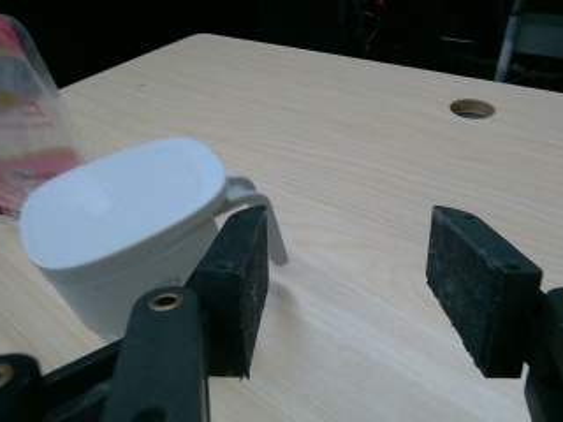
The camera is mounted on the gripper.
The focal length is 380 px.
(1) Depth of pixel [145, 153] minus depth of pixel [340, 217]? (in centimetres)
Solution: -10.9cm
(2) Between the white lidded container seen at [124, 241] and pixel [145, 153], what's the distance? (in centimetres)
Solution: 6.6cm
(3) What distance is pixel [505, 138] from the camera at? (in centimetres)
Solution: 36.6cm
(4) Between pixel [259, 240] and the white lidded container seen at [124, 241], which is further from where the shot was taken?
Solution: the white lidded container seen at [124, 241]
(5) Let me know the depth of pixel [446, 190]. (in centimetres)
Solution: 31.8cm
